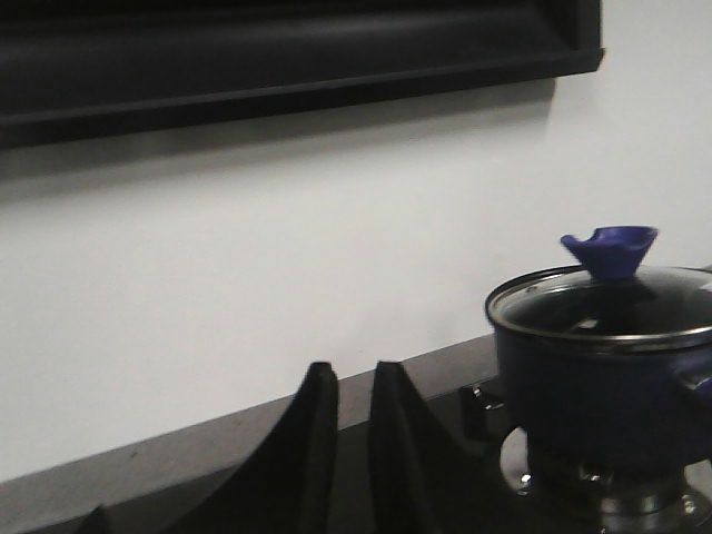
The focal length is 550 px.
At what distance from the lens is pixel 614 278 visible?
0.377 m

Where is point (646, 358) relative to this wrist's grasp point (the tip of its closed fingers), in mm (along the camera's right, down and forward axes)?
(165, 32, 198)

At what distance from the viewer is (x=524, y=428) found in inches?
14.83

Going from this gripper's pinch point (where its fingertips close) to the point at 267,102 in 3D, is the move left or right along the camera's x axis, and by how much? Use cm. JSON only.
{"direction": "left", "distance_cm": 7.7}

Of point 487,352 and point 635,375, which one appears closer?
point 635,375

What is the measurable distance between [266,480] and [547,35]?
0.626 m

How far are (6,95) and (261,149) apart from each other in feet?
0.702

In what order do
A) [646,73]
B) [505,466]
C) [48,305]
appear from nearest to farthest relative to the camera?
[505,466] → [48,305] → [646,73]

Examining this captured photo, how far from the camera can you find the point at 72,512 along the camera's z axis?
1.537ft

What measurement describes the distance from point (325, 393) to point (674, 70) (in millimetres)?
785

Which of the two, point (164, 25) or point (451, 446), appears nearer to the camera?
point (451, 446)

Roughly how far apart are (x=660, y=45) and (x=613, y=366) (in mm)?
547

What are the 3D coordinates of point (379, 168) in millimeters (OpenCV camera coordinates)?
(25, -83, 594)

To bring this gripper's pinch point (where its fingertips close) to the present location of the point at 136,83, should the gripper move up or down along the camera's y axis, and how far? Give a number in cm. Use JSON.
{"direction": "up", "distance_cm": 16.3}

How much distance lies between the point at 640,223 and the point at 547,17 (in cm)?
30.8

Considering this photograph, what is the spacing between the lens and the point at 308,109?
0.497m

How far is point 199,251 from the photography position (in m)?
0.542

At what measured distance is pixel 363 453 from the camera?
493mm

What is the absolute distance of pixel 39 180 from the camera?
1.572 ft

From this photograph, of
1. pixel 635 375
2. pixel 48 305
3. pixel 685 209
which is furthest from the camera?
pixel 685 209

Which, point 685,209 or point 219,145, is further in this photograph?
point 685,209

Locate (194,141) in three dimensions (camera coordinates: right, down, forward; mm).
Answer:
(-154, -97, 521)

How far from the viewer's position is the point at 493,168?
0.643 metres

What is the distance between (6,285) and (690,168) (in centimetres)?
81.7

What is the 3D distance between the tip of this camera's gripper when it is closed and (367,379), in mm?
516

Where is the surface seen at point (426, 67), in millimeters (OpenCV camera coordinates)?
(69, -175, 542)

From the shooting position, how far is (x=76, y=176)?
1.605ft
